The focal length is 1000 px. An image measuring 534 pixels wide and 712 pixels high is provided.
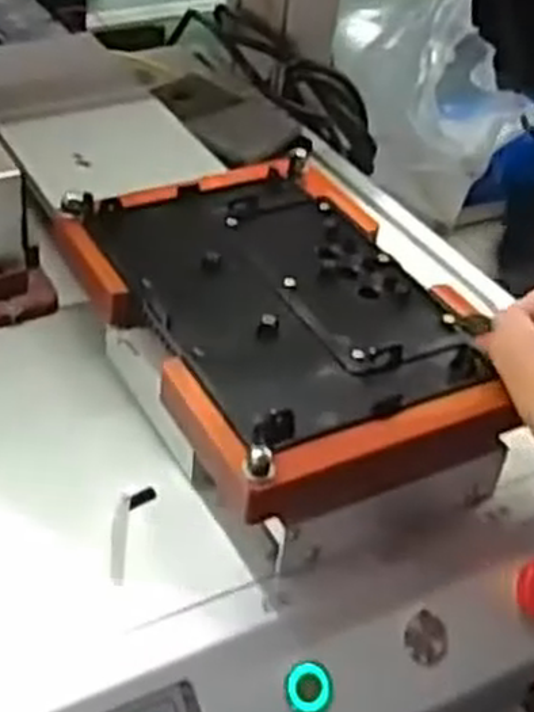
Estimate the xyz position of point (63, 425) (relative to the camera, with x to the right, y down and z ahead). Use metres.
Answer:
(-0.101, 0.034, 0.493)

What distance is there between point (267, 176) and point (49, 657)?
28.7cm

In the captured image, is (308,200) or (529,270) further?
(529,270)

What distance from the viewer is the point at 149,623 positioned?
1.363ft

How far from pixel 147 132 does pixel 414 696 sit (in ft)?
1.305

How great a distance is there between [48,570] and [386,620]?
148mm

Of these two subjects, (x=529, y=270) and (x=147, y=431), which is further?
(x=529, y=270)

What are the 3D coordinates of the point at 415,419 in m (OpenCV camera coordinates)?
(0.062, 0.027, 0.434)

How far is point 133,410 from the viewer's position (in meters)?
0.503

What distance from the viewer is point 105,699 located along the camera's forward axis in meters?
0.391

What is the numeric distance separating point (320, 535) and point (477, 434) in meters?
0.084

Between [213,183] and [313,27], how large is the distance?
0.238 meters

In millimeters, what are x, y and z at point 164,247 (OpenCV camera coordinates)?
(-52, -55, 506)

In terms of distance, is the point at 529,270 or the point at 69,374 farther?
the point at 529,270

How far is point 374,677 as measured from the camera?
17.18 inches

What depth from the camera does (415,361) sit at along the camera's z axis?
18.23 inches

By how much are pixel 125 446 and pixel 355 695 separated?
152 mm

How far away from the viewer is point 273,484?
400mm

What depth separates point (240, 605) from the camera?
16.85 inches

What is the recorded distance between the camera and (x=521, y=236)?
1055 millimetres

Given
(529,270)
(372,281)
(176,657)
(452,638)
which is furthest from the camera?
(529,270)

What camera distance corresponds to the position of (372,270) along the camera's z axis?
512 mm

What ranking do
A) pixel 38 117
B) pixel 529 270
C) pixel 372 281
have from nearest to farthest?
pixel 372 281
pixel 38 117
pixel 529 270
